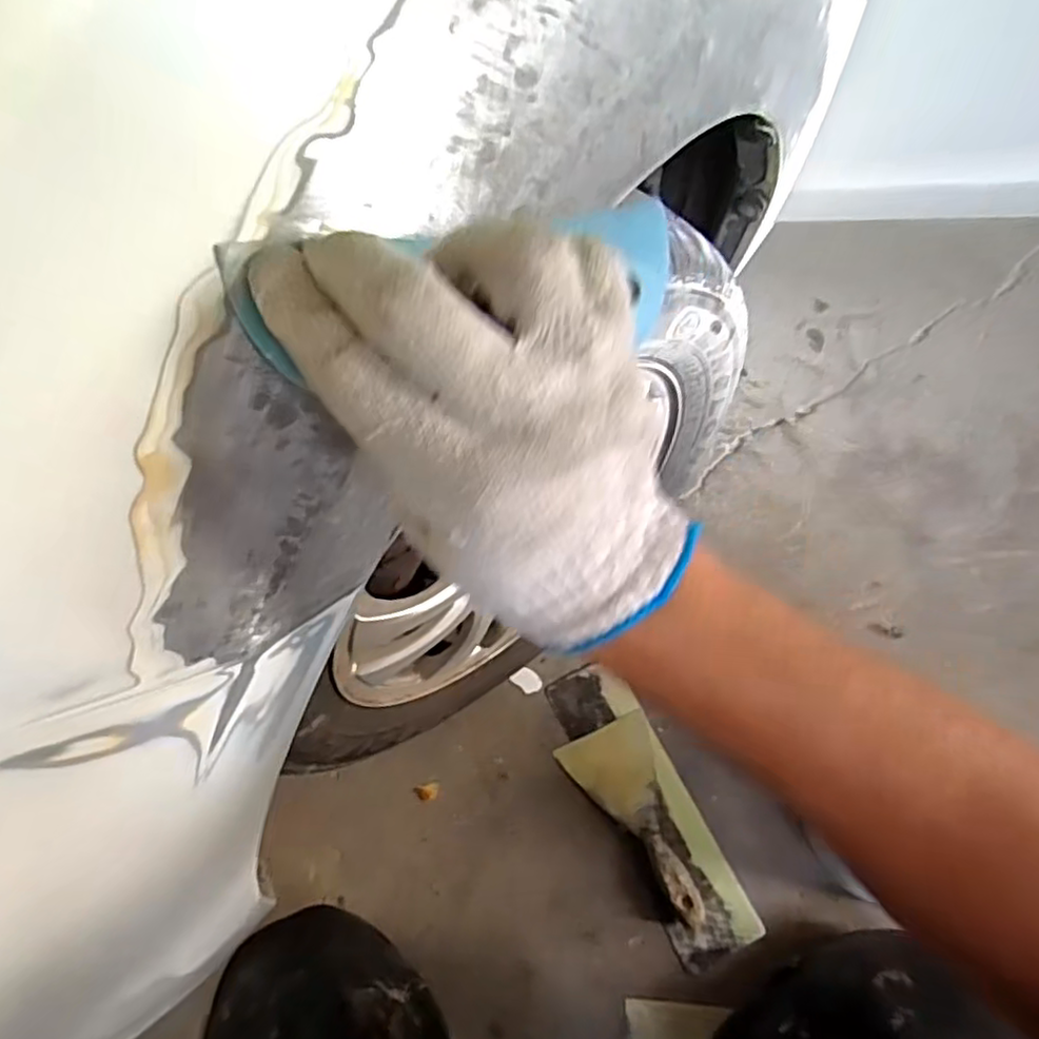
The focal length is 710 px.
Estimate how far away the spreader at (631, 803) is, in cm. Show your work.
Edge pixels: (597, 730), (700, 931)
Actual size ≈ 23.2 cm
Size in pixels = √((700 - 597)² + (931 - 730)²) = 226 px
Depth = focal length · actual size / size in pixels = 710 · 23.2 / 226 = 72.9 cm
